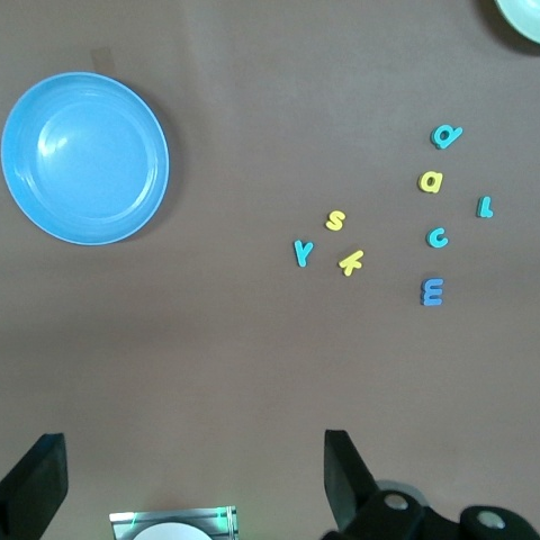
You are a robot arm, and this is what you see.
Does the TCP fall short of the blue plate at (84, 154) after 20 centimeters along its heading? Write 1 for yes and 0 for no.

1

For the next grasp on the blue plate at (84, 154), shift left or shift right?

Left, no doubt.

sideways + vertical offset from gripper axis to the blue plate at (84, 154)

Go 16.1 centimeters left and 17.6 centimeters up.

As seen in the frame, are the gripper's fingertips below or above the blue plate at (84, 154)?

The gripper's fingertips appear below the blue plate at (84, 154) in the frame.

